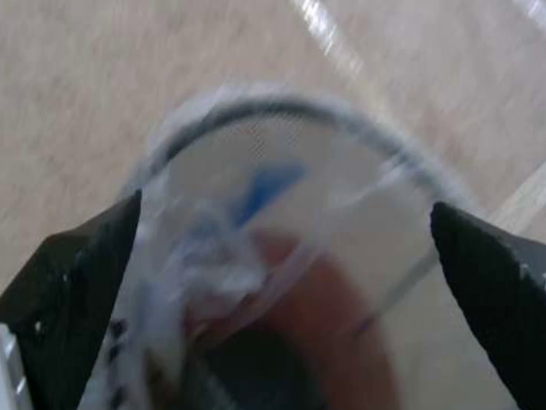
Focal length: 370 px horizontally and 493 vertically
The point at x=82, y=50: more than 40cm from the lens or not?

yes

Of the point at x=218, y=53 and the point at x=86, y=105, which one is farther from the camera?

point at x=218, y=53

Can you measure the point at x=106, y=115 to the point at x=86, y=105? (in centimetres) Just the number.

3.0

